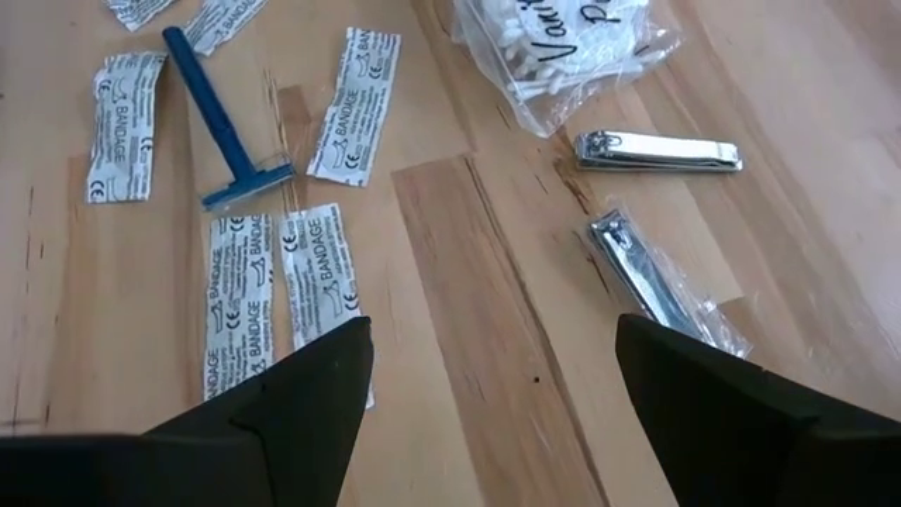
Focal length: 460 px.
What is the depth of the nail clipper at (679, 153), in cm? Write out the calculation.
Actual span ≈ 8.0 cm
Edges: (574, 148), (741, 157)
Span in the image = √((741 - 574)² + (157 - 148)²) = 167 px
Depth = focal length × actual span / span in the image = 460 × 8.0 / 167 = 22.0 cm
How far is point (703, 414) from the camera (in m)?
0.075
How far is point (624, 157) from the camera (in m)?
0.208
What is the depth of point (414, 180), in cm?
21.2
